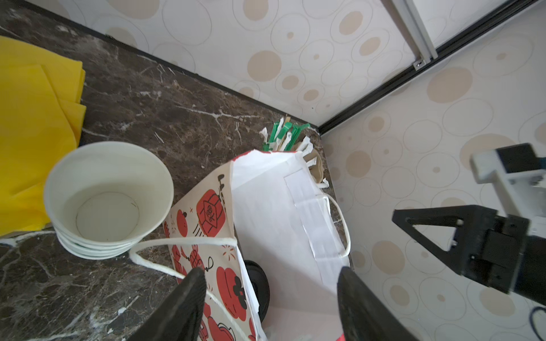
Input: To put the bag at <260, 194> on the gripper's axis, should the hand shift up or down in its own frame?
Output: down
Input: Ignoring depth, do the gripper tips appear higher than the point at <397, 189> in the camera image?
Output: no
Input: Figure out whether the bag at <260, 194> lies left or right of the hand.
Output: left
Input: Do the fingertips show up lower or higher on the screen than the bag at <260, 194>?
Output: lower
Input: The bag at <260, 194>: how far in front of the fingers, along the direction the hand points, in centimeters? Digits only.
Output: 20.7
